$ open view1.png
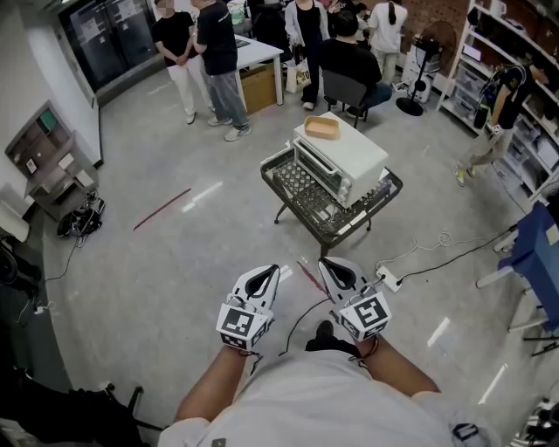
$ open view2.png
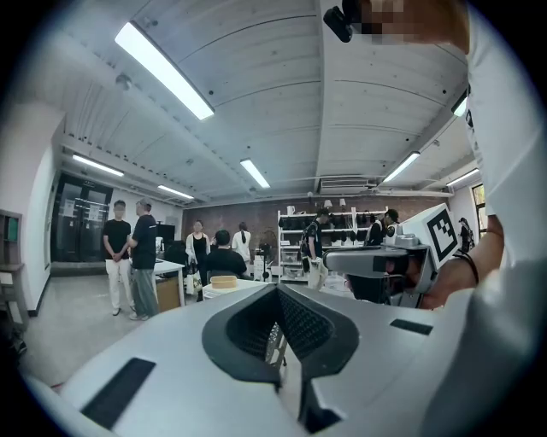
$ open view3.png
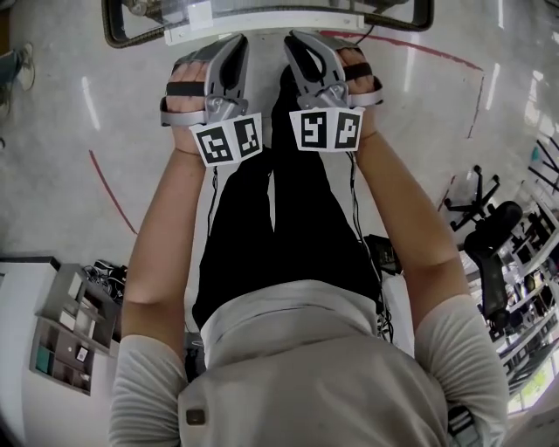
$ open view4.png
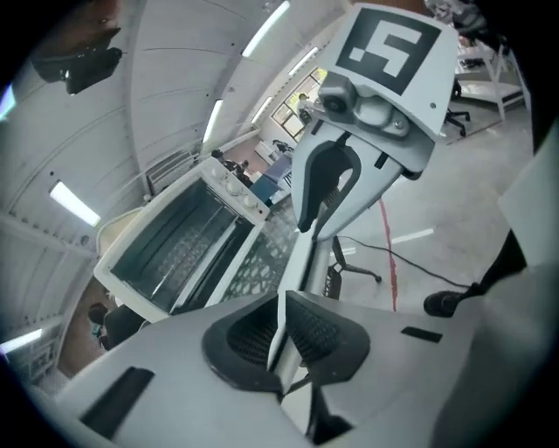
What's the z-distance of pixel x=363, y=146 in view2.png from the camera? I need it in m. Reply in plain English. Pixel x=363, y=146 in view2.png sits about 1.99 metres away.
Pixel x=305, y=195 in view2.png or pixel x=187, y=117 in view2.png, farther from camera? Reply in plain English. Pixel x=305, y=195 in view2.png is the more distant one.
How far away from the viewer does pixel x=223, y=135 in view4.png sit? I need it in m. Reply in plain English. About 3.76 metres.
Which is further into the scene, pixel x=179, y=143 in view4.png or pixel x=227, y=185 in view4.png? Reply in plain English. Pixel x=179, y=143 in view4.png is farther.
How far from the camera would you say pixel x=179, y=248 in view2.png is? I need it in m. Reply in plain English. I'd estimate 2.75 metres.
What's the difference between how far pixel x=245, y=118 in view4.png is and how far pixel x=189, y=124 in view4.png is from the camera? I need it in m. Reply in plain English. Roughly 1.67 metres farther from the camera.
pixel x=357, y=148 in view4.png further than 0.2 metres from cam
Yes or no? No
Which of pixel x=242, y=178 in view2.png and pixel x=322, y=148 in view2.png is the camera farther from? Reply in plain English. That's pixel x=242, y=178 in view2.png.
